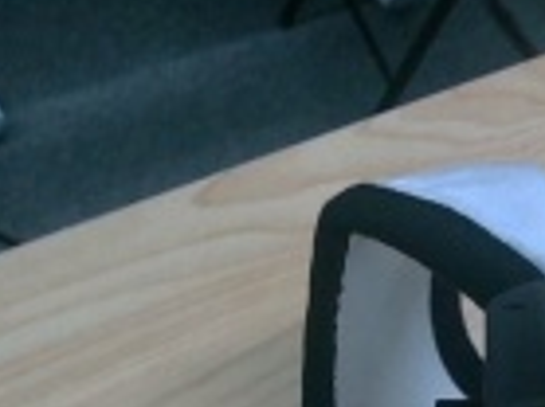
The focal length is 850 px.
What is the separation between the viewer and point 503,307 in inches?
3.76

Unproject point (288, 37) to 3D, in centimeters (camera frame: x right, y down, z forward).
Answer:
(3.6, -29.1, 156.9)

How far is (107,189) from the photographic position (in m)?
1.316

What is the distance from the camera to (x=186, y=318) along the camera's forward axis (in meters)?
0.222

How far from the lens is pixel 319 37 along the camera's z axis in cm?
156.4

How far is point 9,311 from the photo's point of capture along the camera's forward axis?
0.749 feet

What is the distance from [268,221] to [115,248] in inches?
1.58

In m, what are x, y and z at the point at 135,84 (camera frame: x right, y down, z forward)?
(-0.207, -0.189, 1.491)

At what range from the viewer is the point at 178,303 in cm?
22.6

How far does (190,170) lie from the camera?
52.34 inches

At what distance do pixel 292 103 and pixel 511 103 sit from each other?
1.162 m

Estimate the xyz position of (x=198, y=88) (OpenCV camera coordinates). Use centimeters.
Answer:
(-11.0, -18.4, 147.6)

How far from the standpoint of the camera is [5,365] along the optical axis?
21.6cm

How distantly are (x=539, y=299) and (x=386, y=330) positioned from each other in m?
0.073

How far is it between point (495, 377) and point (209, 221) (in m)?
0.172

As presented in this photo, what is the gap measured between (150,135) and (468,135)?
3.789 feet

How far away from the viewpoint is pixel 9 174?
4.438ft

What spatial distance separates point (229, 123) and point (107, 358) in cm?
120.1
